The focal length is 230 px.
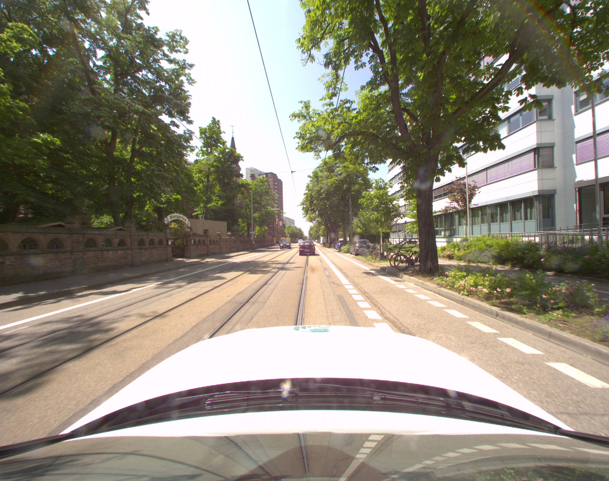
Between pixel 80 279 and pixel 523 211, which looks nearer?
pixel 80 279

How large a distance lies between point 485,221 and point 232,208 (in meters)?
33.6

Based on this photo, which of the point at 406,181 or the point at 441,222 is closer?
the point at 406,181

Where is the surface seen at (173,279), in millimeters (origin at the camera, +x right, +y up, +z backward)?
(-6252, -1813, -10494)

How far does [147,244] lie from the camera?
15.9 meters

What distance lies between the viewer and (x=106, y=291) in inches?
329

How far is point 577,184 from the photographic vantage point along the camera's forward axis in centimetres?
1395

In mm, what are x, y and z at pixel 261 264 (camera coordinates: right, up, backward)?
(-3236, -1724, -15485)

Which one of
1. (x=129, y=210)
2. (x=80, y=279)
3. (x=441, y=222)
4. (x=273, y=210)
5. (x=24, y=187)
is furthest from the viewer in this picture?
(x=273, y=210)

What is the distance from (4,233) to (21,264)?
1.29 meters

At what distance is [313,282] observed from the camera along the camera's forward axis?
839 cm

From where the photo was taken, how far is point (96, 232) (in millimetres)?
12310

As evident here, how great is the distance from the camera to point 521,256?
32.1ft

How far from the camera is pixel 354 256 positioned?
19.6 metres

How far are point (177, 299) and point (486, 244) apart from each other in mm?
14942

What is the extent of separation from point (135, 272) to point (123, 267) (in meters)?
1.86

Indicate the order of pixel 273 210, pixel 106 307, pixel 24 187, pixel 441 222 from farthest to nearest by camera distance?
1. pixel 273 210
2. pixel 441 222
3. pixel 24 187
4. pixel 106 307

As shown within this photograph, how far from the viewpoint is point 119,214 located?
56.6 ft

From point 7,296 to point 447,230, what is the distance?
31011 mm

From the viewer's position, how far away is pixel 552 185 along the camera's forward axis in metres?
14.8

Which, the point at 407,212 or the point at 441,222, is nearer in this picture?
the point at 407,212

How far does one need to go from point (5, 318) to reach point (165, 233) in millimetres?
13442

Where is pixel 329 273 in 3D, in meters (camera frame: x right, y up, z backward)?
(0.91, -1.55, -10.30)
